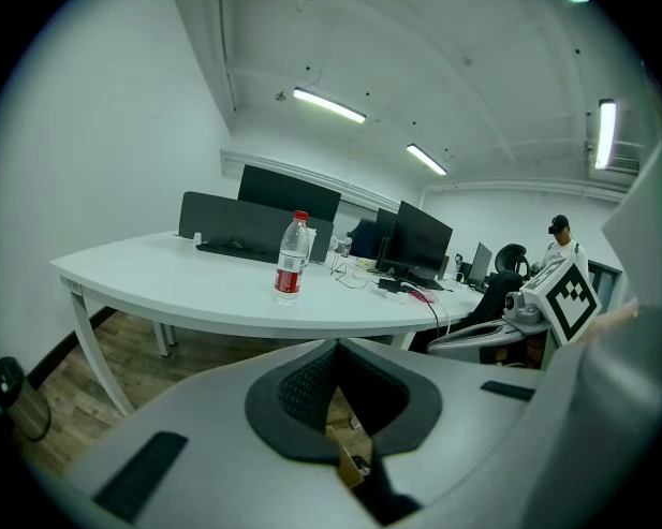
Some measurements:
distance from camera to the bottle @ <293, 260> (m)?
=> approx. 0.36 m
What's the camera depth reading for the spot at <370, 131> (m)?
=> approx. 3.05 m
how far away is the spot at <312, 144> from the camera in this shot
Measure in m.
=> approx. 3.13 m
